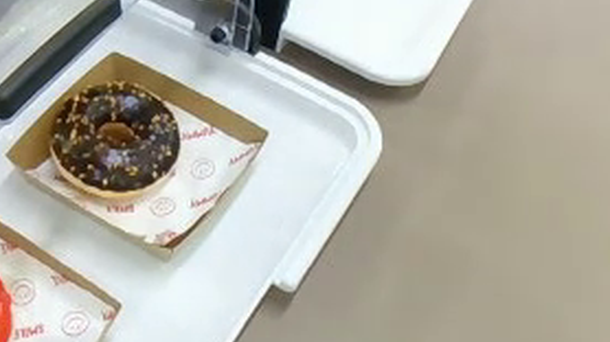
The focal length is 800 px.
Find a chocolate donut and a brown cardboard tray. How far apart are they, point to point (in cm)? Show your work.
Chocolate donut: at (113, 145), depth: about 54.5 cm
Brown cardboard tray: at (119, 69), depth: about 59.0 cm
Offset across the image: about 6.8 cm
Depth offset = 59.0 - 54.5 = 4.5 cm
Straight-line distance = sqrt(offset across the image^2 + depth offset^2) = sqrt(6.8^2 + 4.5^2) = 8.2 cm
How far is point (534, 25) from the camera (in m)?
0.739
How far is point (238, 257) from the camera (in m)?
0.544
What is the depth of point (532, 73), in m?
0.699
